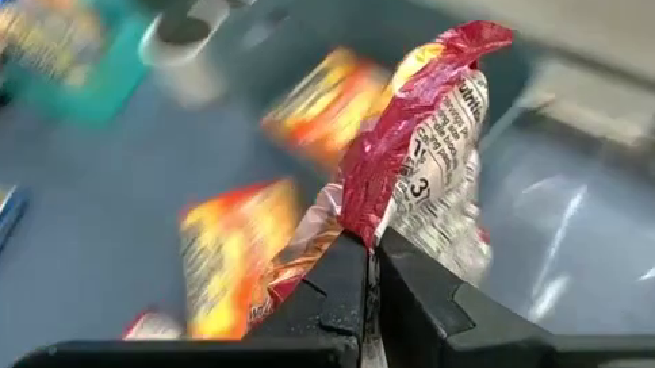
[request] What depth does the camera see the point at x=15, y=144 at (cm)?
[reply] 55.5 cm.
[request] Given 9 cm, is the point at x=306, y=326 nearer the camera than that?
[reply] Yes.
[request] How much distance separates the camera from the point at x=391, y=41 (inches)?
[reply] 18.3 in.
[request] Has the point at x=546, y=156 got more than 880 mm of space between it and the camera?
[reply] No.
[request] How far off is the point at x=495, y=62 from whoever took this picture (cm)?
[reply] 38.9 cm.
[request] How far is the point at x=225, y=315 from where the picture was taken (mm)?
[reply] 360 mm.
